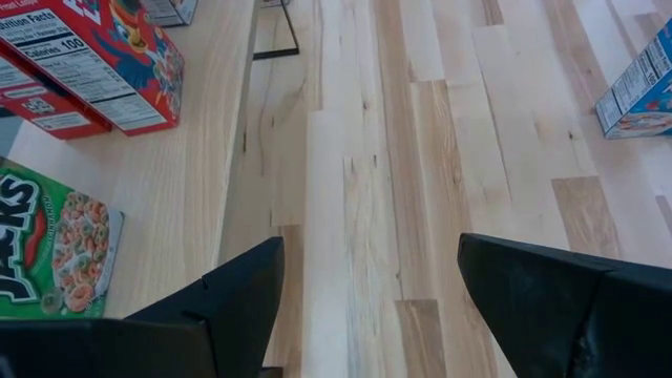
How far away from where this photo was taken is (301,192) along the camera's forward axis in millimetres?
390

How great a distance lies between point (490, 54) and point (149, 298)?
0.45 metres

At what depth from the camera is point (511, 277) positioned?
79 mm

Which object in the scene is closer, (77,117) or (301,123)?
(77,117)

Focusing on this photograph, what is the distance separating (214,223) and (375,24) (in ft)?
1.26

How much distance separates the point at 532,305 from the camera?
72 mm

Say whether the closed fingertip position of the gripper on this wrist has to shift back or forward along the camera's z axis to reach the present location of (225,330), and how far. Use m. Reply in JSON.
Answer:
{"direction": "back", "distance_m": 0.046}

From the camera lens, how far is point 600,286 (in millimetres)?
60

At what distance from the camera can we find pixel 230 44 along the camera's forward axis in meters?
0.29

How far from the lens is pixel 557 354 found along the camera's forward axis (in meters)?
0.07

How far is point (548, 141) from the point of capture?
0.37 metres

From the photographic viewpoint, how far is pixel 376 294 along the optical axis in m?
0.33

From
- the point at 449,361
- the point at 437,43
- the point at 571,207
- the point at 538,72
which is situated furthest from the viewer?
the point at 437,43

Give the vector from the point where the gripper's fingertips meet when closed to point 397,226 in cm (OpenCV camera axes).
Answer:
(5.1, 1.7, 24.8)

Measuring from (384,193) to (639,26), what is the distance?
378 mm

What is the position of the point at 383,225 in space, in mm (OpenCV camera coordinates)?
(47, 35, 361)

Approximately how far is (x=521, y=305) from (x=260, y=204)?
1.122 feet

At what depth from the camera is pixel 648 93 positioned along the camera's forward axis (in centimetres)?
30.0

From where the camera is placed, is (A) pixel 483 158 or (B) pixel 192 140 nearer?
(B) pixel 192 140

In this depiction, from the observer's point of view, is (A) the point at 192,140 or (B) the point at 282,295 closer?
(A) the point at 192,140

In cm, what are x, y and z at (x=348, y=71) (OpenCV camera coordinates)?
(1.2, -16.0, 45.0)

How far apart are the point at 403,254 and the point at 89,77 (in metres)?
0.29

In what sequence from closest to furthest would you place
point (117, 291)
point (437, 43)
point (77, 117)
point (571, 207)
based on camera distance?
point (117, 291)
point (77, 117)
point (571, 207)
point (437, 43)

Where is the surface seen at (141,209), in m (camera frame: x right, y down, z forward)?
(-0.139, 0.012, 0.238)

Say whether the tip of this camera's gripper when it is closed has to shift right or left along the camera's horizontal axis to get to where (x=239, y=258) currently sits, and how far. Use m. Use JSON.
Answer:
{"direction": "left", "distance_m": 0.035}

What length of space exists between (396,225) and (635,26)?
38.8 cm

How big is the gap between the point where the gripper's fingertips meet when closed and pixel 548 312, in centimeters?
5.3
